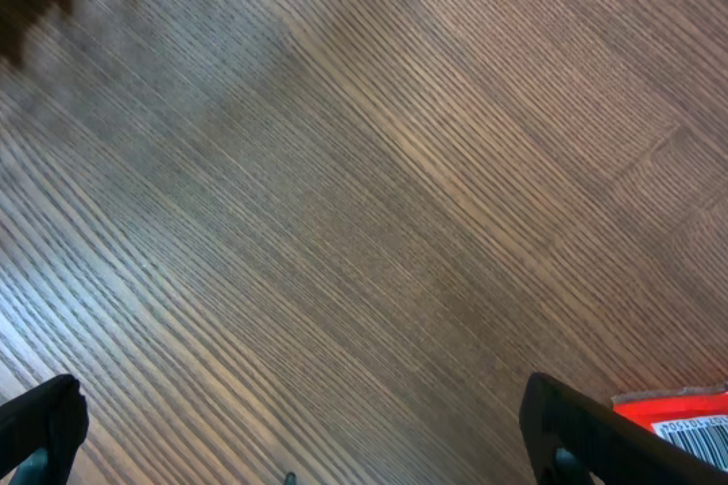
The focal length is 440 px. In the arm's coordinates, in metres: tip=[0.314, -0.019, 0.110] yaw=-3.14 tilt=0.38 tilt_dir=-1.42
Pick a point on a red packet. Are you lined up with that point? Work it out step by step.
Red packet: at (688, 415)
Spot straight below the gripper: (317, 293)
Offset right in the picture ≈ 0.176 m
Offset up in the picture ≈ -0.054 m
Picture right, in the arm's axes = (cos(yaw), sin(yaw)) = (cos(-3.14), sin(-3.14)) = (-1.000, -0.002)
Picture up, in the arm's axes = (-sin(yaw), cos(yaw)) = (0.002, -1.000)
Move = offset right · picture right + offset up · picture up = 0.176 · (-1.000, -0.002) + (-0.054) · (0.002, -1.000) = (-0.176, 0.054) m
Target = tip + move = (0.314, -0.019) + (-0.176, 0.054) = (0.138, 0.035) m
Distance to move = √((-0.176)² + 0.054²) = 0.184 m
Lined up (within 0.02 m)? 0.184 ≥ 0.02, so no
